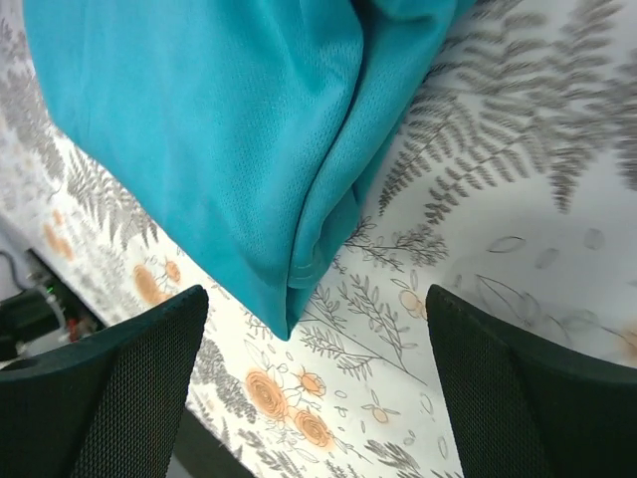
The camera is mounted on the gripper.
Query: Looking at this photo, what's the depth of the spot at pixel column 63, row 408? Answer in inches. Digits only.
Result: 2.5
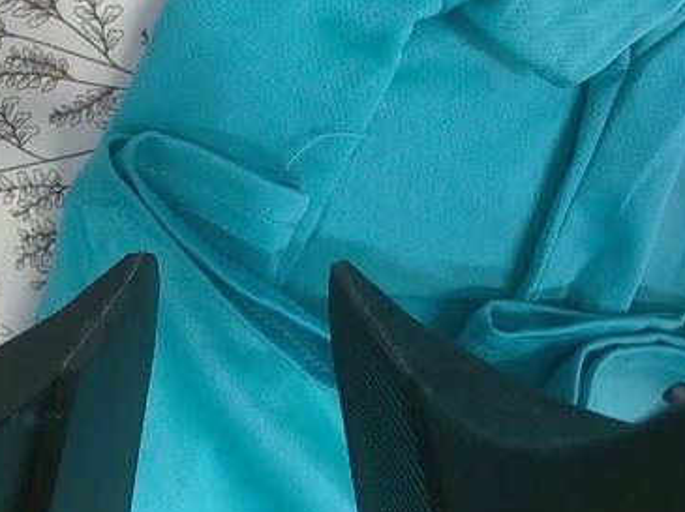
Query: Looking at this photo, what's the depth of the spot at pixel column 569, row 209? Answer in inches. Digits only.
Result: 9.2
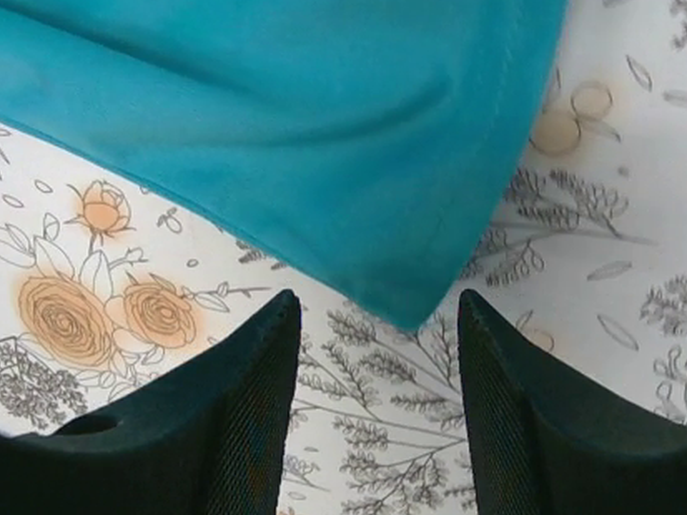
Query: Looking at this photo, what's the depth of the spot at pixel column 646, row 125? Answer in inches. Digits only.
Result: 5.4
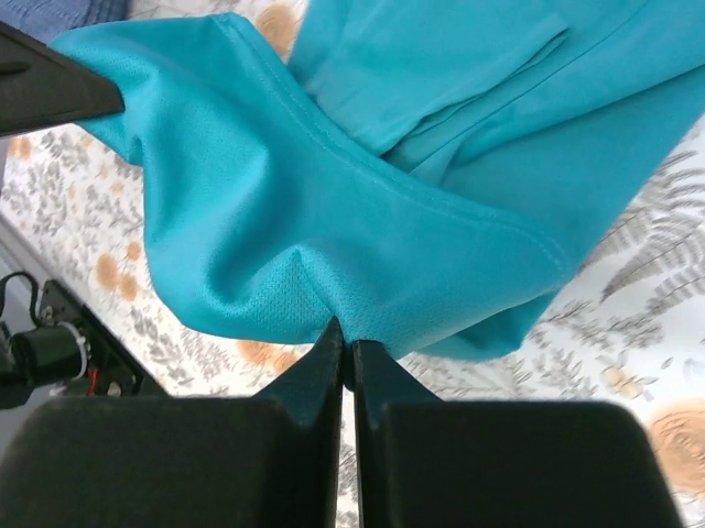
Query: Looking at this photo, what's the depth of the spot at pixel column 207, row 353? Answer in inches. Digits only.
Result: 15.2
